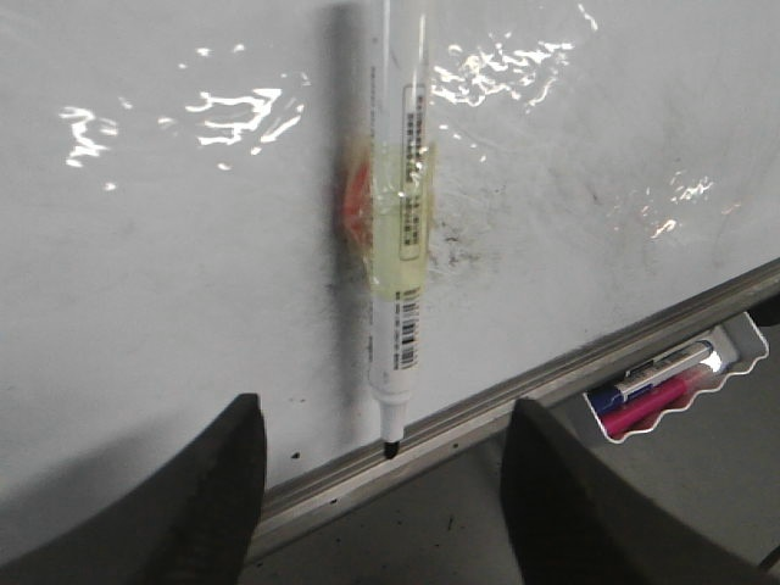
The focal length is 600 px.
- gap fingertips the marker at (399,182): 79 millimeters
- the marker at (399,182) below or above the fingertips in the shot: above
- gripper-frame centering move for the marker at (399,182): 4 millimeters right and 35 millimeters up
